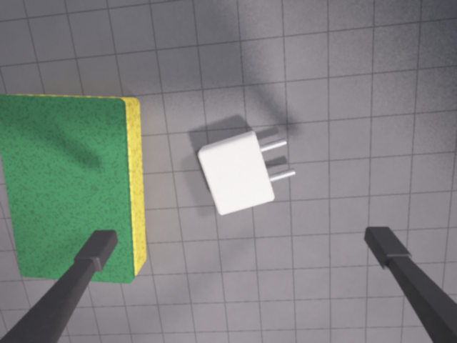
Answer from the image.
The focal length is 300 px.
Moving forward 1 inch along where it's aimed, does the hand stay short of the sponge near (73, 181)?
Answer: Yes.
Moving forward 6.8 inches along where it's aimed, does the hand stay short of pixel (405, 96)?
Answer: No.
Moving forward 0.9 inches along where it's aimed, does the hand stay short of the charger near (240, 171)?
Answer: Yes.
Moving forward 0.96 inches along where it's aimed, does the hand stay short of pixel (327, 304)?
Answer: Yes.
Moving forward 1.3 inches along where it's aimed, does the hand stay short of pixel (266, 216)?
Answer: Yes.
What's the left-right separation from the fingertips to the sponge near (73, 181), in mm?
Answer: 94 to the left
